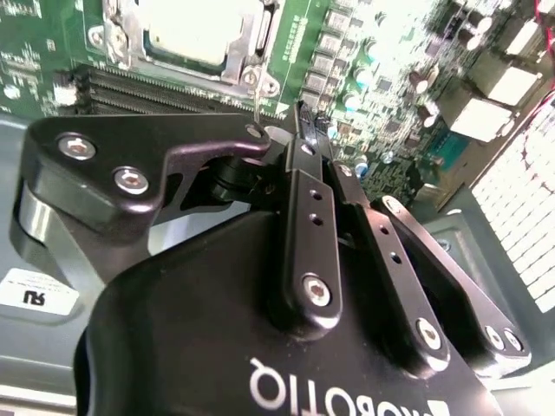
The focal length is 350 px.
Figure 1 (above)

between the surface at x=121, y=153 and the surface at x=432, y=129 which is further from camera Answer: surface at x=432, y=129
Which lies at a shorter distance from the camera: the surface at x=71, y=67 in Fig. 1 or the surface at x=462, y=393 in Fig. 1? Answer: surface at x=462, y=393 in Fig. 1
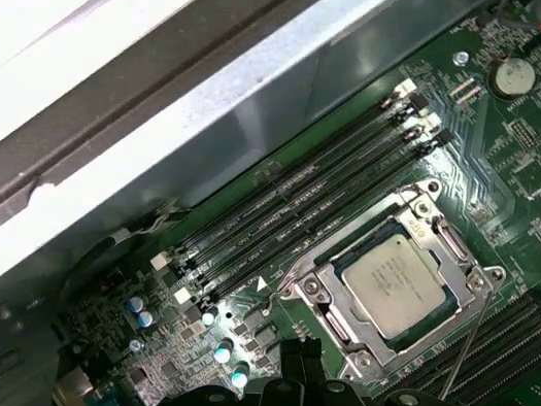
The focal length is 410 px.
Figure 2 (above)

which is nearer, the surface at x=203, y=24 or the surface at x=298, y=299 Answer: surface at x=203, y=24
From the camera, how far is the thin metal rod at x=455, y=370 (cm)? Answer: 21
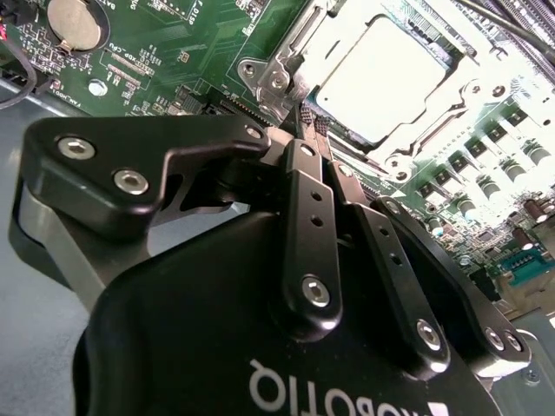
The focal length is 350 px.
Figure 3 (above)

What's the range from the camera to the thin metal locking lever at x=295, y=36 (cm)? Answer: 13
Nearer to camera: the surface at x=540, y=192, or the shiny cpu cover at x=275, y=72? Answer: shiny cpu cover at x=275, y=72
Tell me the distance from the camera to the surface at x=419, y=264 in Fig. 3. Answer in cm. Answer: 11
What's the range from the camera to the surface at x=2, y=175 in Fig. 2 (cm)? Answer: 7
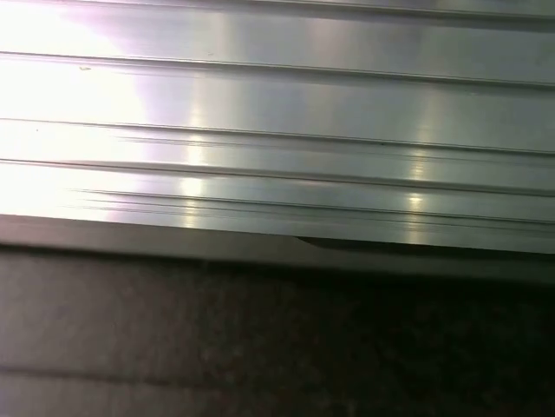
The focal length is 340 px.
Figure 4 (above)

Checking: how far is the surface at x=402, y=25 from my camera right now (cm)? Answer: 20
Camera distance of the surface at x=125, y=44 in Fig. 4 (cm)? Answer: 20
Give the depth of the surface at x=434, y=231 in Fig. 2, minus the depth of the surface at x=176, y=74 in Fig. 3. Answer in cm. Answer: 6
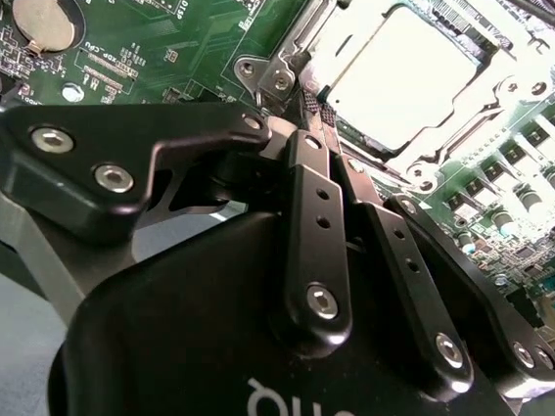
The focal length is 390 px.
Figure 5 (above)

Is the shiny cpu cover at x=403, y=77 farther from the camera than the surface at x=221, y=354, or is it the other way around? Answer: shiny cpu cover at x=403, y=77
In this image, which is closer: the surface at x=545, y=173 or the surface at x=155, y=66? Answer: surface at x=155, y=66
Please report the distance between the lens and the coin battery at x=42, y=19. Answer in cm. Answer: 13
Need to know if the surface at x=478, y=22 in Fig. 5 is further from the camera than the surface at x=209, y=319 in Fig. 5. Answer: Yes.
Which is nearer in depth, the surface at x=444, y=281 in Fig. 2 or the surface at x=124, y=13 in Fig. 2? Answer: surface at x=444, y=281 in Fig. 2
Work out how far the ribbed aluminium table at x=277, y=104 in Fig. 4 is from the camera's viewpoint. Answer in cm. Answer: 20
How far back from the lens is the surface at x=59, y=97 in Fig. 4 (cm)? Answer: 20
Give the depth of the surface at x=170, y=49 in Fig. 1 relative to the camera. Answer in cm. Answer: 17
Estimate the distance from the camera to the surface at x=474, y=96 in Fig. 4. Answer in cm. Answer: 20
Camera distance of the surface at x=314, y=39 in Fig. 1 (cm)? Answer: 17
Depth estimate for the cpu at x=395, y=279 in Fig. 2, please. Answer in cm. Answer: 21
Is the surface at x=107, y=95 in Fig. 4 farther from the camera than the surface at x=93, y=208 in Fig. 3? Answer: Yes.
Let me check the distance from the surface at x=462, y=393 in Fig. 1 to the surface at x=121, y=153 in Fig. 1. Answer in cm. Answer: 10
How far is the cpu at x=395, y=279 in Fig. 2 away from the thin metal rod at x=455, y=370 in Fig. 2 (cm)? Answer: 6
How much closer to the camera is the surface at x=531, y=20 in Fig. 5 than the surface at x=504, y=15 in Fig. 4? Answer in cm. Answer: 7
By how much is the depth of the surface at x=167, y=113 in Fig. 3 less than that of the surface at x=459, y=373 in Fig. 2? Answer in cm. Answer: 5
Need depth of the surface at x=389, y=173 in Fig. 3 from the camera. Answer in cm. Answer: 18
